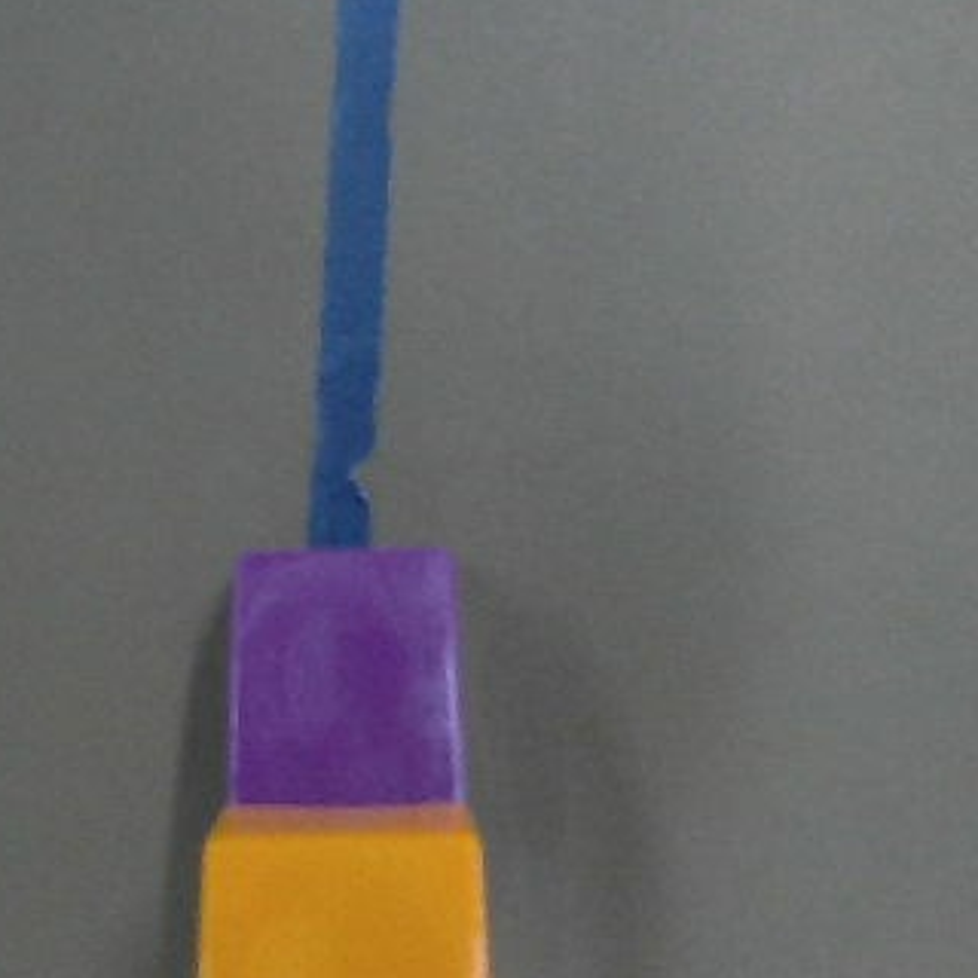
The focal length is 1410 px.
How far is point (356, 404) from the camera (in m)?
0.222
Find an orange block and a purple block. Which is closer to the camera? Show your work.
Orange block: at (343, 942), depth ~ 15.6 cm
Purple block: at (343, 631), depth ~ 18.9 cm
Compare the depths: 15.6 < 18.9
Closer to the camera: orange block
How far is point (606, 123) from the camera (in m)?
0.224
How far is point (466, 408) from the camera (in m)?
0.221
